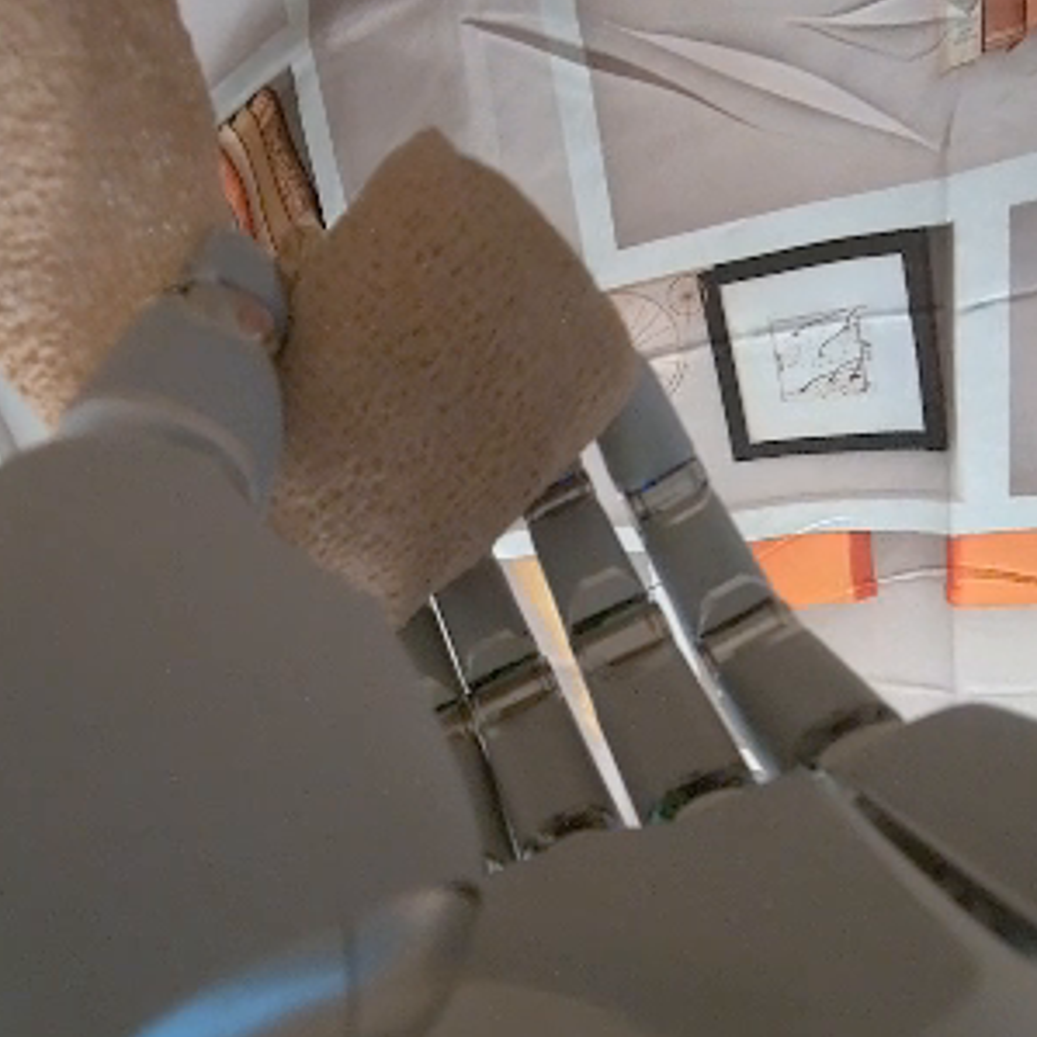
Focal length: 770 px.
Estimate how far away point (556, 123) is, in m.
0.398
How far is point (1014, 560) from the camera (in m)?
0.391
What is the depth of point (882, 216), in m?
0.352
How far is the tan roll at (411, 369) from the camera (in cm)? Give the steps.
True size ≈ 5.0 cm
Edge pixels: (297, 263), (541, 490)
Size in the image = √((541 − 297)² + (490 − 263)²) = 333 px
Depth = focal length × true size / size in the image = 770 × 5.0 / 333 = 11.6 cm
